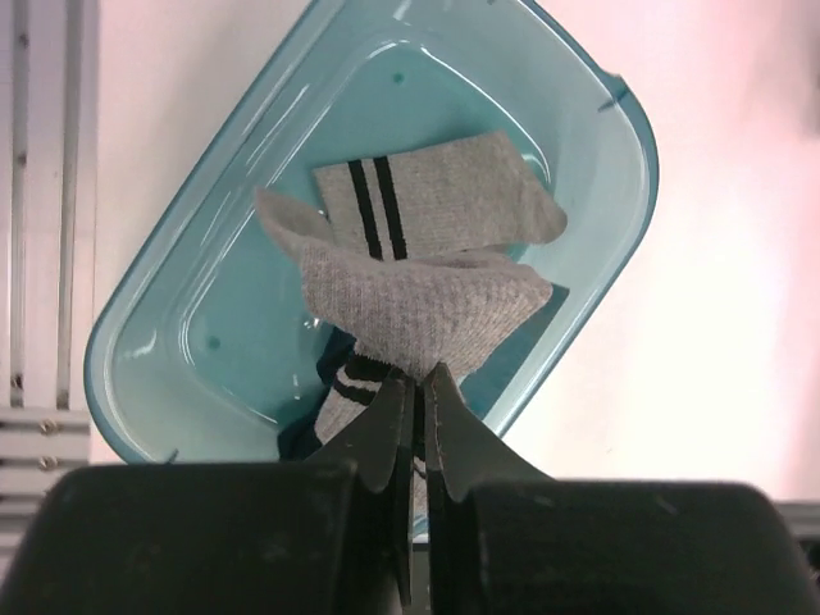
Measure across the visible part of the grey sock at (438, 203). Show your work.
True span ≈ 15.2 cm
Edges: (332, 225), (540, 183)
Span in the image = √((540 - 332)² + (225 - 183)²) = 212 px
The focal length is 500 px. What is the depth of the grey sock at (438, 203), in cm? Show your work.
Depth = focal length · true span / span in the image = 500 · 15.2 / 212 = 35.8 cm
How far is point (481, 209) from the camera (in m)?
0.364
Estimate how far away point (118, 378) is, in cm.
30.5
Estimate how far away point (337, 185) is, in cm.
35.8
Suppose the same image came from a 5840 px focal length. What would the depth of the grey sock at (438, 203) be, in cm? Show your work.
Depth = focal length · true span / span in the image = 5840 · 15.2 / 212 = 418.7 cm
